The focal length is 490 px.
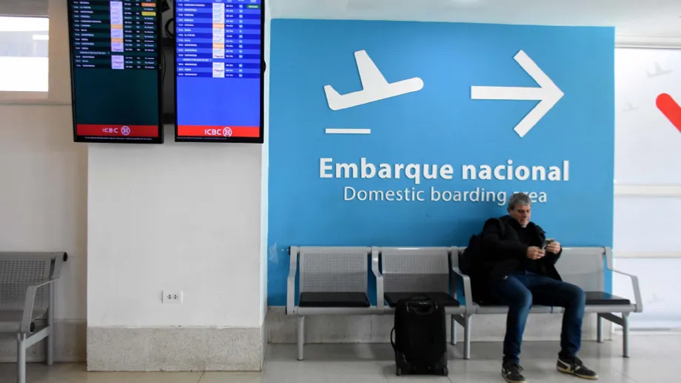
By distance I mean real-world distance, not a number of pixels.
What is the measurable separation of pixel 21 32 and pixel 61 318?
236 cm

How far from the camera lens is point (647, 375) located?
3662mm

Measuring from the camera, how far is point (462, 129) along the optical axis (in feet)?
14.8

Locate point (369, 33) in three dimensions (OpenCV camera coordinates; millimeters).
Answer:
(258, -1421, 4461)

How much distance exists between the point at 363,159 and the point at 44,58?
279 cm

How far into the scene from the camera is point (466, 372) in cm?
372

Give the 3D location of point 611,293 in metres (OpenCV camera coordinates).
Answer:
(2.57, 0.97, 4.68)

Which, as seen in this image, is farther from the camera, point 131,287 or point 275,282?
point 275,282

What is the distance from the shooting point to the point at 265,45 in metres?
4.12

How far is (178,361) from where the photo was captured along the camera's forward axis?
3.63m

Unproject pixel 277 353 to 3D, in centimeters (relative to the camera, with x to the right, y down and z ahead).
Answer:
(-53, 135, 412)

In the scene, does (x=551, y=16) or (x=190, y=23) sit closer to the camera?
(x=190, y=23)

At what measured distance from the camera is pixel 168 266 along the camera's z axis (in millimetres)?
3645

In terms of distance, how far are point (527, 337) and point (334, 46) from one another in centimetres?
321

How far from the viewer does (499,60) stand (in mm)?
4504

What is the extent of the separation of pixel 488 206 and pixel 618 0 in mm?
1960

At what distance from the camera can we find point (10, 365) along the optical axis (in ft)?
12.5

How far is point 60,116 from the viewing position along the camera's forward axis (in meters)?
3.94

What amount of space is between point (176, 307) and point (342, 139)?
6.50 ft

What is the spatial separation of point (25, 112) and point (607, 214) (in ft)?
16.7

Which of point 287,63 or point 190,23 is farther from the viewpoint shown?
point 287,63
